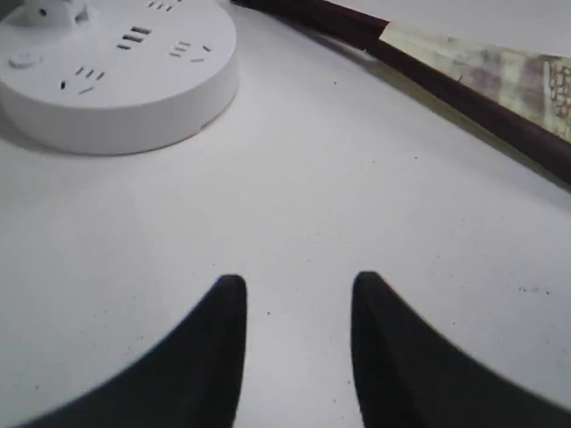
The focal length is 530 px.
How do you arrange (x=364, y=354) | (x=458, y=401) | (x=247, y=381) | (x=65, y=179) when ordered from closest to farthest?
(x=458, y=401), (x=364, y=354), (x=247, y=381), (x=65, y=179)

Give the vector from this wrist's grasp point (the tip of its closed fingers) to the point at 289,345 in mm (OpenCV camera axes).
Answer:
(-2, 31, 97)

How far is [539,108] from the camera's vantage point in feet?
1.065

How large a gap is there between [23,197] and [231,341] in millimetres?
210

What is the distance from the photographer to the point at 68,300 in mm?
231

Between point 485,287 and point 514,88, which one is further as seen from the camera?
point 514,88

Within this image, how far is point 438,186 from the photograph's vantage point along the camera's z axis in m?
0.283

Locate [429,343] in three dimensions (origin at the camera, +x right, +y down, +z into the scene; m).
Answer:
(0.023, 0.020, 0.086)

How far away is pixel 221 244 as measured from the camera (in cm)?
25.3

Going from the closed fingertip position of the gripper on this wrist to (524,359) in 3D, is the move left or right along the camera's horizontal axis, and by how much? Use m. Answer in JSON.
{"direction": "right", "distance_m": 0.093}

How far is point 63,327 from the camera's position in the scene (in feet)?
0.730

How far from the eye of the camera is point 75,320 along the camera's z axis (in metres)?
0.224

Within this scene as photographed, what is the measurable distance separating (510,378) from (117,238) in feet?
0.588

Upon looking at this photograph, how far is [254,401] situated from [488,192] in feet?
0.532

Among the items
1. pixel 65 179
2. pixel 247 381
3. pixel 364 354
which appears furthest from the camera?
pixel 65 179

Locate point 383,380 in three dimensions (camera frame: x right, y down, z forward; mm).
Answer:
(16, 27, 88)

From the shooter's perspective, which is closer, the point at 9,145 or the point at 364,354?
the point at 364,354

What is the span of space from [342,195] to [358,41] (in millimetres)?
140

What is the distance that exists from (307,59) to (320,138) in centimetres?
8.4

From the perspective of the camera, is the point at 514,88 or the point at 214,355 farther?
the point at 514,88

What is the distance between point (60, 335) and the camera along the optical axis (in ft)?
0.722

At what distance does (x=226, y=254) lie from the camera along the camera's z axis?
0.250 metres

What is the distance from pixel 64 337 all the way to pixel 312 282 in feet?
0.341

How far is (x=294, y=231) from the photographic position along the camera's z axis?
10.25 inches

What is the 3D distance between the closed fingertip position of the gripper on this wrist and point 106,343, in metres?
0.124

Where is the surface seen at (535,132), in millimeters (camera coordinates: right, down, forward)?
(143, -47, 305)

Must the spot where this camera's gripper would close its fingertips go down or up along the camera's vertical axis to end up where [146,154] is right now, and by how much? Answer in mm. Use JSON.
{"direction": "up", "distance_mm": 55}
